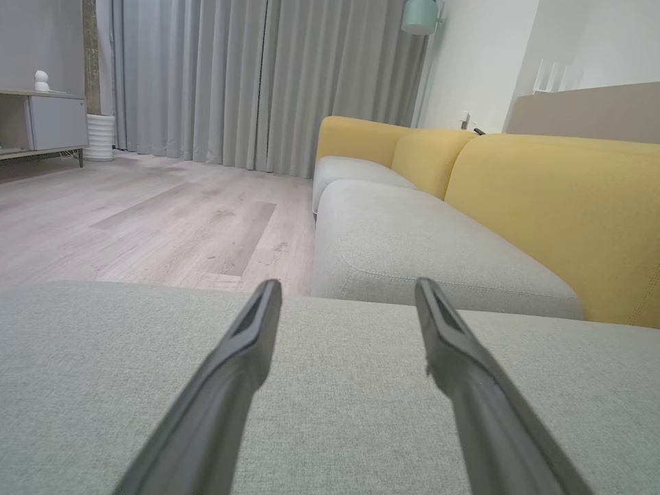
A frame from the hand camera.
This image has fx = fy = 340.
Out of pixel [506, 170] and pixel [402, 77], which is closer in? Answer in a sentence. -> Pixel [506, 170] is closer to the camera.
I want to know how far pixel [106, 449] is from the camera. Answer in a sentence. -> Pixel [106, 449] sits about 0.2 m away.
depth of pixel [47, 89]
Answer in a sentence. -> I'd estimate 2.3 m.
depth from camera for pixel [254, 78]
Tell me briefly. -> Close to 3.3 m.
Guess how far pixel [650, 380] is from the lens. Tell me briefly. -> Roughly 0.3 m.
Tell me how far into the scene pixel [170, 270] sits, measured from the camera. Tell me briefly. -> 1.2 m.
